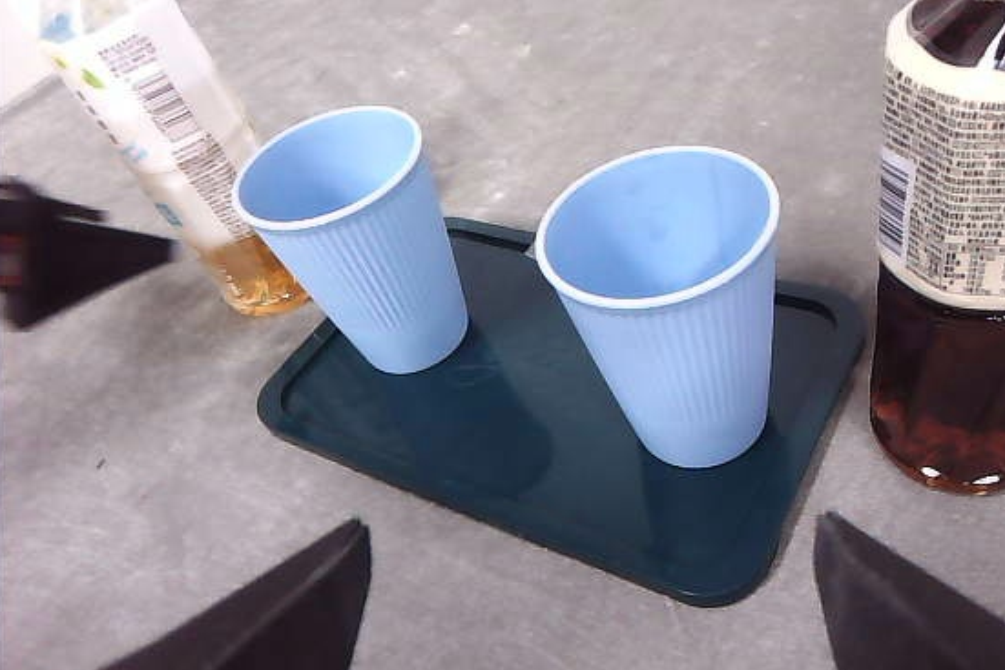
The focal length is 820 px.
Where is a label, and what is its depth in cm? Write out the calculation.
Pixel: (141, 73)
Endpoints: (109, 25), (241, 237)
Span in the image = sqrt((241 - 109)^2 + (237 - 25)^2) = 250 px
Actual span ≈ 11.2 cm
Distance = focal length * actual span / span in the image = 820 * 11.2 / 250 = 36.7 cm
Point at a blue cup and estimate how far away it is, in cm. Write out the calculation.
Pixel: (400, 280)
Endpoints: (292, 128), (466, 327)
Span in the image = sqrt((466 - 292)^2 + (327 - 128)^2) = 264 px
Actual span ≈ 12.0 cm
Distance = focal length * actual span / span in the image = 820 * 12.0 / 264 = 37.3 cm
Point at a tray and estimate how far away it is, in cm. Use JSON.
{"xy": [513, 435], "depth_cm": 36.2}
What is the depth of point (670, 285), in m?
0.337
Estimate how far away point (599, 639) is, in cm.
29.8
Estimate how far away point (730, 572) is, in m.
0.297
